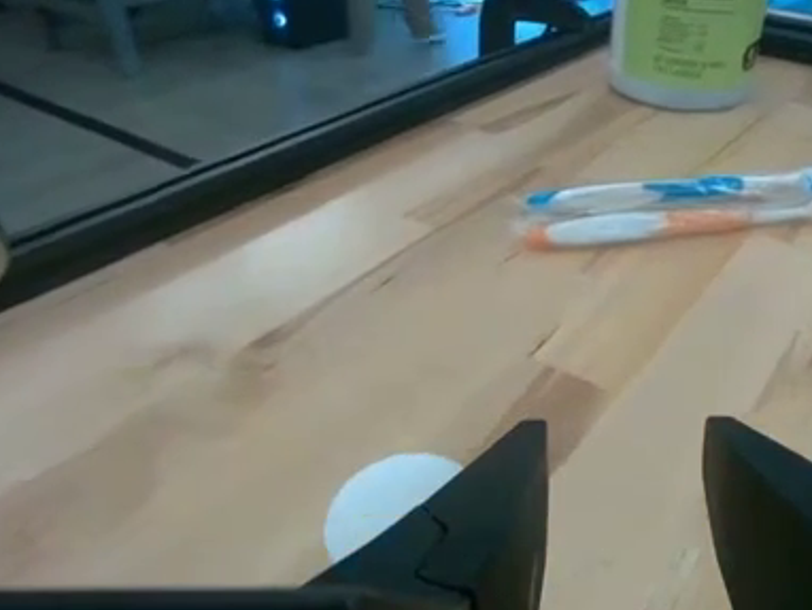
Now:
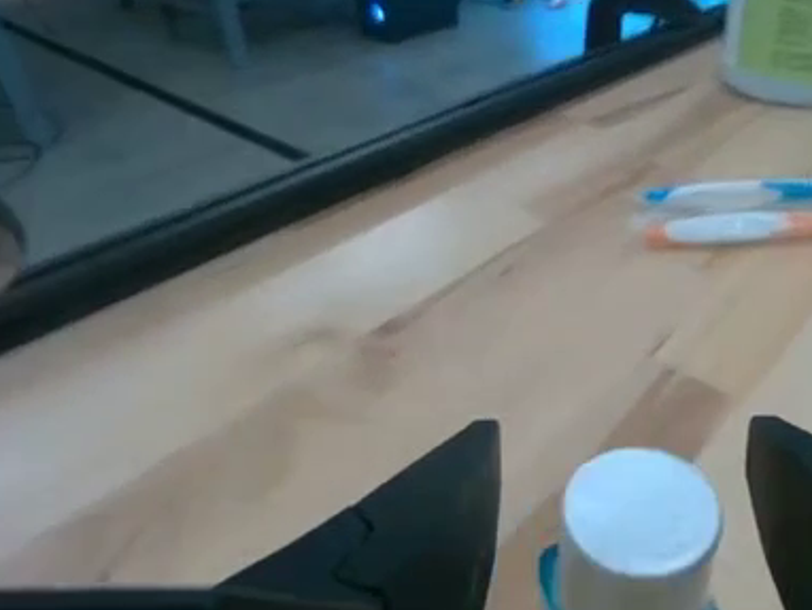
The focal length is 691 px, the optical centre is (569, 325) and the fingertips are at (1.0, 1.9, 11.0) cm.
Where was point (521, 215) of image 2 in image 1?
[407, 223]
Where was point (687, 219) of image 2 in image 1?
[570, 222]
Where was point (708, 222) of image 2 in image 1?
[590, 223]
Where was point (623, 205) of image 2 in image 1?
[508, 209]
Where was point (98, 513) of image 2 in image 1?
out of view
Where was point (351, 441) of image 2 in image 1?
[220, 458]
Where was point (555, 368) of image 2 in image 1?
[434, 373]
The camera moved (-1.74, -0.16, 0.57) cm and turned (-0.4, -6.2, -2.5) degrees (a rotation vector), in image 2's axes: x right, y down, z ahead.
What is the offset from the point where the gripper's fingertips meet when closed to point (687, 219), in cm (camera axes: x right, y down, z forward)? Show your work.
Match in image 1: (570, 222)
Lens distortion: small
Corrected for the turn = (570, 222) rotated by (0.4, 6.2, 2.5) degrees = (650, 218)
Shift in x = 650 - 687 = -37 px
Pixels from centre = 650 - 569 = 81 px
Depth = (focal length * move right - pixels from centre * move ahead) / shift = (691 * (-1.74) - 81 * 0.57) / (-37) = (-1202.34 - 46.17) / (-37) = -1248.51 / (-37) = 33.7 cm
Right of the camera = (x - centre x) * depth / focal length = (687 - 569) * 33.7 / 691 = 5.8 cm
Down from the camera = (y - centre y) * depth / focal length = (219 - 325) * 33.7 / 691 = -5.2 cm
Offset = (right, down, depth) - fingertips = (5.8, -5.2, 33.7) - (1.0, 1.9, 11.0) = (4.8, -7.1, 22.7) cm
Between the fingers? no
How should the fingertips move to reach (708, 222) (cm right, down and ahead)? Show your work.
Match in image 1: (590, 223)
Lens distortion: small
Corrected for the turn = (590, 223) rotated by (0.4, 6.2, 2.5) degrees = (670, 220)
Shift in x = 670 - 708 = -38 px
Pixels from centre = 670 - 569 = 101 px
Depth = (focal length * move right - pixels from centre * move ahead) / shift = (691 * (-1.74) - 101 * 0.57) / (-38) = (-1202.34 - 57.57) / (-38) = -1259.91 / (-38) = 33.2 cm
Right of the camera = (x - centre x) * depth / focal length = (708 - 569) * 33.2 / 691 = 6.7 cm
Down from the camera = (y - centre y) * depth / focal length = (222 - 325) * 33.2 / 691 = -4.9 cm
Offset = (right, down, depth) - fingertips = (6.7, -4.9, 33.2) - (1.0, 1.9, 11.0) = (5.7, -6.8, 22.2) cm
Between the fingers? no
